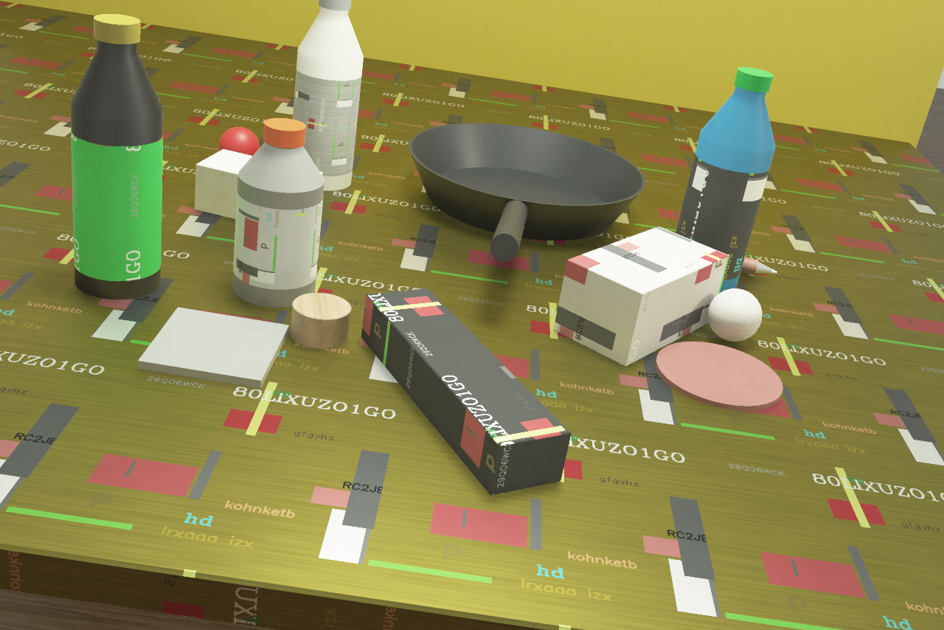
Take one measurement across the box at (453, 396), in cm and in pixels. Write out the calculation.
Physical size ~ 6.1 cm
Opposite edges: (429, 421), (494, 356)
Size in pixels = sqrt((494 - 429)**2 + (421 - 356)**2) = 92 px
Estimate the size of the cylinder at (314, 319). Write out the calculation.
Physical size ~ 4.1 cm
Opposite edges: (291, 318), (349, 323)
Size in pixels = sqrt((349 - 291)**2 + (323 - 318)**2) = 58 px
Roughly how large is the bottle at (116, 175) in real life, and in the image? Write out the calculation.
Physical size ~ 20.1 cm
Opposite edges: (116, 14), (116, 299)
Size in pixels = 299 - 14 = 285 px
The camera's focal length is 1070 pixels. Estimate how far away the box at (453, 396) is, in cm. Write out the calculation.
Distance from the camera = focal length * physical size / size in pixels = 1070 * 6.1 / 92 = 70.9 cm
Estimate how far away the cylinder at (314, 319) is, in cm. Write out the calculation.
Distance from the camera = focal length * physical size / size in pixels = 1070 * 4.1 / 58 = 75.6 cm
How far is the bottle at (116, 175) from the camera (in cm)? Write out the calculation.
Distance from the camera = focal length * physical size / size in pixels = 1070 * 20.1 / 285 = 75.5 cm
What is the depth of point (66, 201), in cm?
92.8
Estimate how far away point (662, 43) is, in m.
1.510
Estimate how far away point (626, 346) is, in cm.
79.7
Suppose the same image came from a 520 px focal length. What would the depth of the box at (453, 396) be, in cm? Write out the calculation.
Distance from the camera = focal length * physical size / size in pixels = 520 * 6.1 / 92 = 34.5 cm
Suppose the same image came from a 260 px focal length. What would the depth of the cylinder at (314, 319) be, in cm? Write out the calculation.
Distance from the camera = focal length * physical size / size in pixels = 260 * 4.1 / 58 = 18.4 cm
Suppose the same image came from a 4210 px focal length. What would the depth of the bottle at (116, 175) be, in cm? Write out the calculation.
Distance from the camera = focal length * physical size / size in pixels = 4210 * 20.1 / 285 = 296.9 cm
